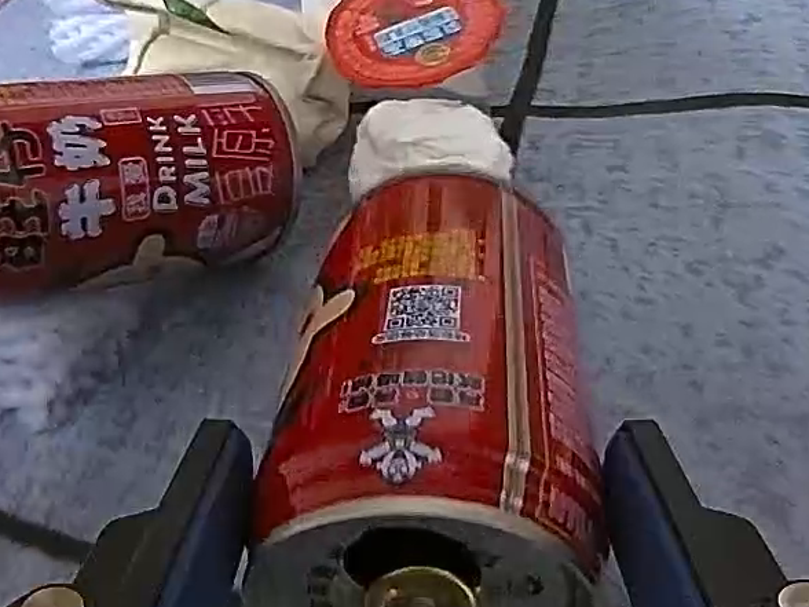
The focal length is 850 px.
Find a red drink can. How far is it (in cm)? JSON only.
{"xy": [428, 381], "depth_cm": 10.9}
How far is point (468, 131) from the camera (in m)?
0.203
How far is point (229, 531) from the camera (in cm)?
10.0
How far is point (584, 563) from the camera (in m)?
0.095
